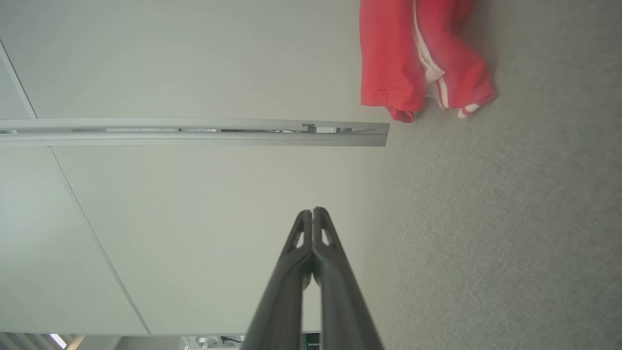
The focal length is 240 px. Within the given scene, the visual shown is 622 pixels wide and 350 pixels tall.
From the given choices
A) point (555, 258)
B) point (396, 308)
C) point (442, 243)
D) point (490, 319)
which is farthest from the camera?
point (396, 308)

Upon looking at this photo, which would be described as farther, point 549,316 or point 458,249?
point 458,249

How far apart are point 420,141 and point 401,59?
10.7 centimetres

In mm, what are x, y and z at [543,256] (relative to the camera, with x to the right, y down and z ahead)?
(132, 47, 130)

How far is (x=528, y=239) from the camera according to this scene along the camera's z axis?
0.139 meters

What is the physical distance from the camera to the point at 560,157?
0.400 ft

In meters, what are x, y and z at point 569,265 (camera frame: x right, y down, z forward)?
(0.133, 0.047, 0.116)

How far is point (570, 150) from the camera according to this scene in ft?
0.382

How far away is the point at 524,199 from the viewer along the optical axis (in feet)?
0.467

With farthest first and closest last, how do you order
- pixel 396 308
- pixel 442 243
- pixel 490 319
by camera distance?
pixel 396 308 > pixel 442 243 > pixel 490 319

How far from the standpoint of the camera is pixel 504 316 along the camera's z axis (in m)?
0.155

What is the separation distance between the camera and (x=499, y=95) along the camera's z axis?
0.527 feet

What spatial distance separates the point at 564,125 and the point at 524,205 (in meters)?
0.051

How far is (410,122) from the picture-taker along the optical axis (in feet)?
0.958

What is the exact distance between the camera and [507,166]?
0.154m

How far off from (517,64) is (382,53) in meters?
0.105

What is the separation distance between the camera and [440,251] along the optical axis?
228mm

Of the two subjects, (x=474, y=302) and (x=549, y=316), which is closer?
(x=549, y=316)

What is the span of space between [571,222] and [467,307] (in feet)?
0.367

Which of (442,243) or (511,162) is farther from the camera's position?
(442,243)

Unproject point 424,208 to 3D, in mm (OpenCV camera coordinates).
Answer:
(126, 38, 262)

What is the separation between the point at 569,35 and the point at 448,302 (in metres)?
0.213

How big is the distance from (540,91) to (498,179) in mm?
59
